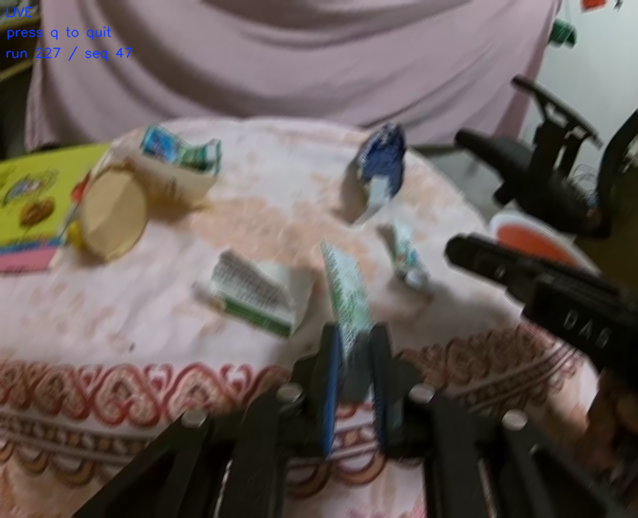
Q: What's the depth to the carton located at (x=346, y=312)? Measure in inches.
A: 4.8 inches
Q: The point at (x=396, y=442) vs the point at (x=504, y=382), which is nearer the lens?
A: The point at (x=396, y=442)
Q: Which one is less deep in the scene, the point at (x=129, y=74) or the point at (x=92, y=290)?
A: The point at (x=92, y=290)
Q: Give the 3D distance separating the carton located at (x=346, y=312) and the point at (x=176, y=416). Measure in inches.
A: 3.2 inches
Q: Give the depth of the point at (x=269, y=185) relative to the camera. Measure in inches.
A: 8.9 inches
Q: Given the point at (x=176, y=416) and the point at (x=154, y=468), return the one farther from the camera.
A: The point at (x=176, y=416)
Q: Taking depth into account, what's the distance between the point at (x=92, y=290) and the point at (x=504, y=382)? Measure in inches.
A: 9.0 inches
